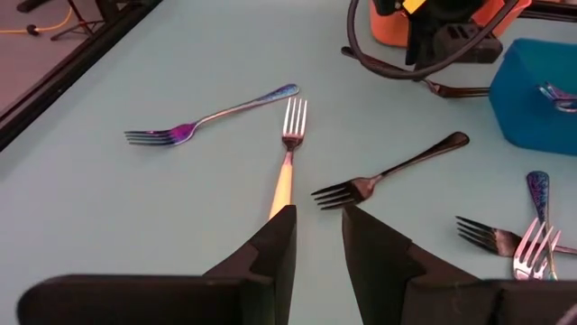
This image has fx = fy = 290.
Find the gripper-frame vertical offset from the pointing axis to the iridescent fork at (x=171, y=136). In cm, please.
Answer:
2.2 centimetres down.
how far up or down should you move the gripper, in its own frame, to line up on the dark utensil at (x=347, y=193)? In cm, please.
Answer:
6.6 centimetres down.
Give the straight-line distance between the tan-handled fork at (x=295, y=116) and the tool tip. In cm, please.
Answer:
24.5 centimetres.
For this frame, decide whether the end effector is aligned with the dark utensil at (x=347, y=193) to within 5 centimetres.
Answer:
No.
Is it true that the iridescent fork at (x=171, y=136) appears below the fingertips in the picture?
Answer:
No.
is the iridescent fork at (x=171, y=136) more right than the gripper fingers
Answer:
No.
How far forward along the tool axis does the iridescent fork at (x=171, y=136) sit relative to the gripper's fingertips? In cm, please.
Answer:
20.4 centimetres.
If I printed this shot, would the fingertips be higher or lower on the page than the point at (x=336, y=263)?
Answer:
Higher.
